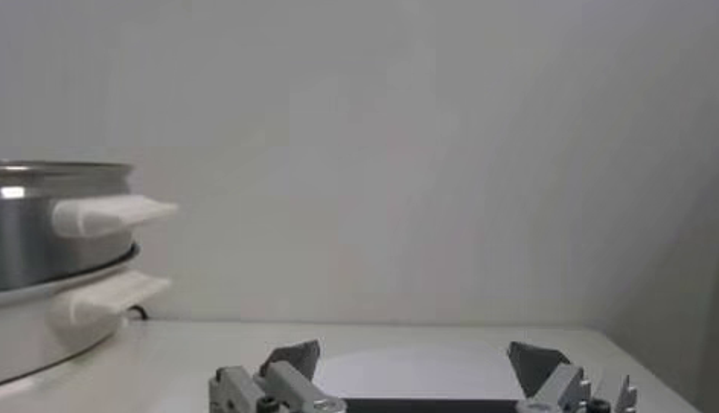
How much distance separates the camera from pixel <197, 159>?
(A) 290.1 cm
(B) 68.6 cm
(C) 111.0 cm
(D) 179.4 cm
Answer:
(B) 68.6 cm
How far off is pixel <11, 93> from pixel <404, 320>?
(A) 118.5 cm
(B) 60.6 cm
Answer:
(B) 60.6 cm
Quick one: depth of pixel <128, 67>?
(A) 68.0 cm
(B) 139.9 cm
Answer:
(A) 68.0 cm
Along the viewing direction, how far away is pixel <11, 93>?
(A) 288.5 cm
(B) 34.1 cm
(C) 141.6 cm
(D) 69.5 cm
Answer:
(D) 69.5 cm
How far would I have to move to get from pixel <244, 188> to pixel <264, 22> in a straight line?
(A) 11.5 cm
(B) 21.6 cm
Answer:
(B) 21.6 cm
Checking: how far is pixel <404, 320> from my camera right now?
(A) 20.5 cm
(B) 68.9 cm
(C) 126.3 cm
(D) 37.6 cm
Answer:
(B) 68.9 cm
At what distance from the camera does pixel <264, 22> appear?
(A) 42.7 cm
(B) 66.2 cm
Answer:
(B) 66.2 cm
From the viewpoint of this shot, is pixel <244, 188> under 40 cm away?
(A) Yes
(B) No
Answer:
(B) No
